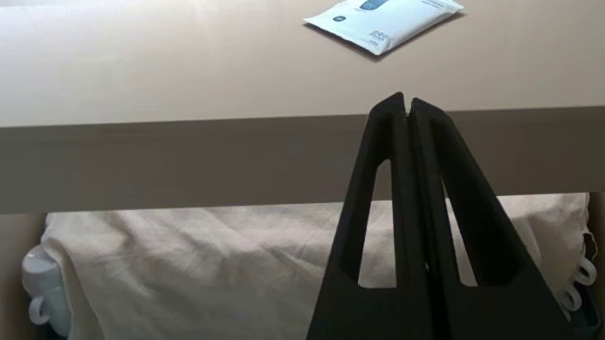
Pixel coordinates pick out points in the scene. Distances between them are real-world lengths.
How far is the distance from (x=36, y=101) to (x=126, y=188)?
0.324 feet

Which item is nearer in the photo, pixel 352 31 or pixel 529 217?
pixel 352 31

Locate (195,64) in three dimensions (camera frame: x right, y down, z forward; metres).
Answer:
(-0.092, -0.092, 0.501)

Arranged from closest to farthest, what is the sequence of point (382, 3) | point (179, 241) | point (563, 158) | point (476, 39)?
1. point (563, 158)
2. point (476, 39)
3. point (382, 3)
4. point (179, 241)

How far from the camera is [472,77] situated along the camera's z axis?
0.451 meters

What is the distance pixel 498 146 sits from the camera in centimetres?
43.8

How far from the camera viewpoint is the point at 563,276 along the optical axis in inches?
28.67

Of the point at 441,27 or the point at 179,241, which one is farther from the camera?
the point at 179,241

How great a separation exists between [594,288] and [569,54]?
44.2 centimetres

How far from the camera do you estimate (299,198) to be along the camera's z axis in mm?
491

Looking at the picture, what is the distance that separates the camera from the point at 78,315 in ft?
2.634

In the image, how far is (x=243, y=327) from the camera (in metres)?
0.796

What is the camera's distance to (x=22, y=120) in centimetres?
45.9

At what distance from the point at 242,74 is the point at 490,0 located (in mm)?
262

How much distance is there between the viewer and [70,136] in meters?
0.457

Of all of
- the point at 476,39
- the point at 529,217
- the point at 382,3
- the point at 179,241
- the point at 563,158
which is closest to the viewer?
the point at 563,158

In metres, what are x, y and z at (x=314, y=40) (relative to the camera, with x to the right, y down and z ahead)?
(0.012, -0.118, 0.516)

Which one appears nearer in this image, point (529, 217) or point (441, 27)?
point (441, 27)

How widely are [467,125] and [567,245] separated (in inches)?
14.91

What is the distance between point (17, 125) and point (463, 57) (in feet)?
1.178

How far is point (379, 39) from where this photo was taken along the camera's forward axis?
1.616 ft

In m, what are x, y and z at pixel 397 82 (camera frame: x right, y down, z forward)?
(0.077, -0.071, 0.454)

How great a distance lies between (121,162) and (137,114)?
4.6 centimetres
